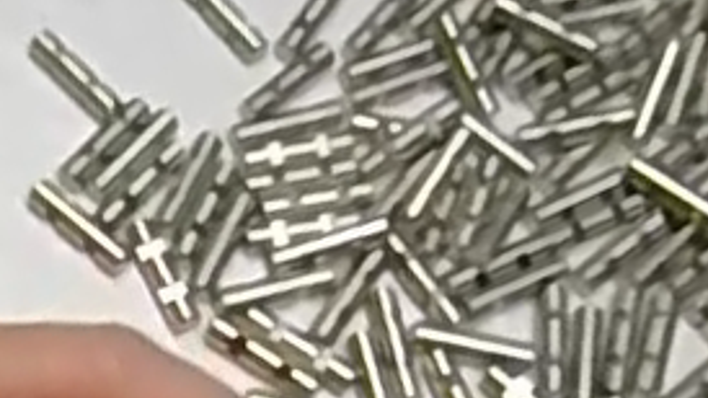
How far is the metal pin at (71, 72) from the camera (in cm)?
27.6
